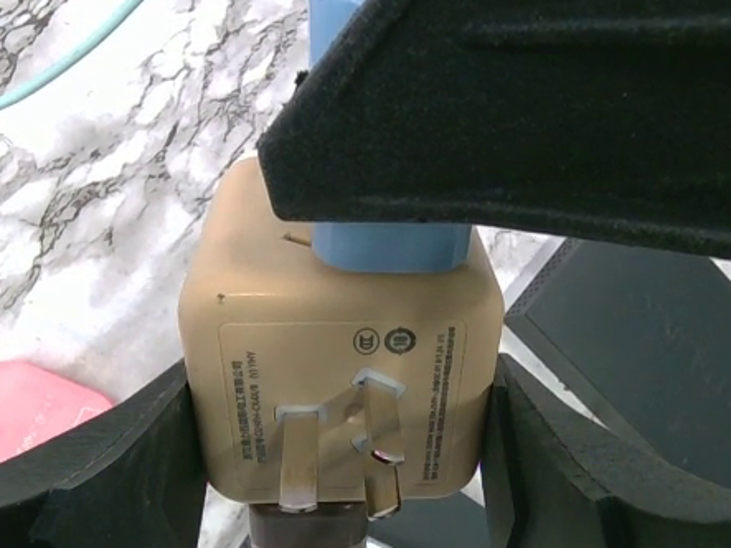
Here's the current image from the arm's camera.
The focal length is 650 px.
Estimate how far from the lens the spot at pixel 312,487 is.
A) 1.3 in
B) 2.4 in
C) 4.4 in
C)
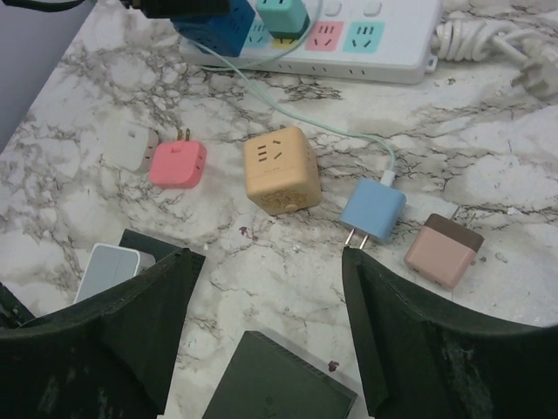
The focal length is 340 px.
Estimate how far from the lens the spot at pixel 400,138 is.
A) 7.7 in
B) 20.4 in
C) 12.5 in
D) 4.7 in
C)
